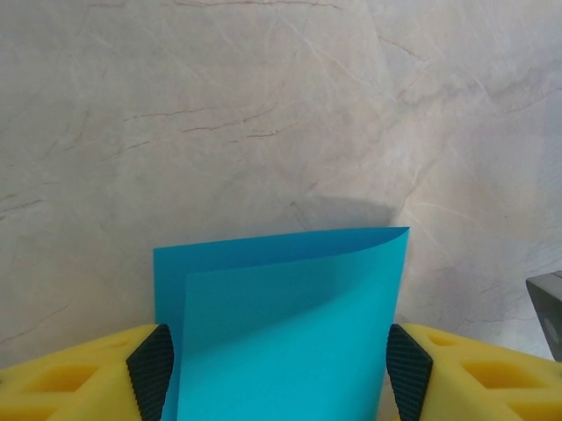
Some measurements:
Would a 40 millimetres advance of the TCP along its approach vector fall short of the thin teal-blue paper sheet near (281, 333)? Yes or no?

No

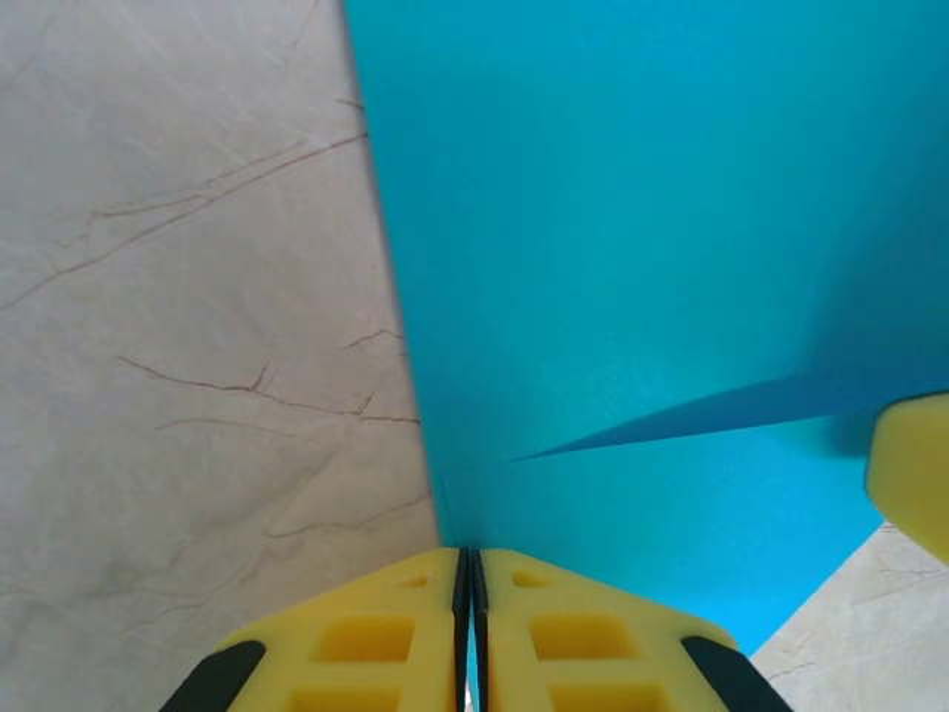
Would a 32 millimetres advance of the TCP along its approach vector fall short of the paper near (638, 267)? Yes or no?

No

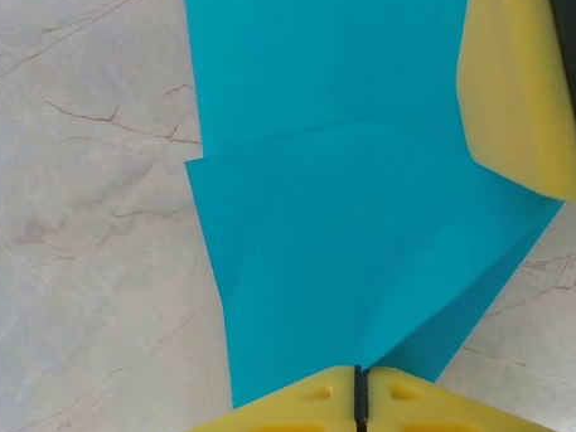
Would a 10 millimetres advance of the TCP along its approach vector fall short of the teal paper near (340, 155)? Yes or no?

Yes

